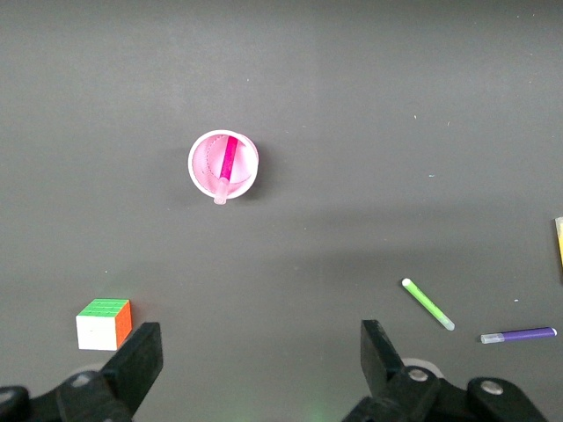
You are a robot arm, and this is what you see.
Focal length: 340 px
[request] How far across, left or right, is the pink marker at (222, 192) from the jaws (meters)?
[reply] Estimate: 0.071 m left.
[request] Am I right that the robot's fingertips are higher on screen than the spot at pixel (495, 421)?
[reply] Yes.
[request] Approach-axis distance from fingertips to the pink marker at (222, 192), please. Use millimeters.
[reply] 288 mm or so.
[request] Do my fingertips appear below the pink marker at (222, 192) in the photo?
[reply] Yes.
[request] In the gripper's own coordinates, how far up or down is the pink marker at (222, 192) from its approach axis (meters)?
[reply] Move 0.066 m up.
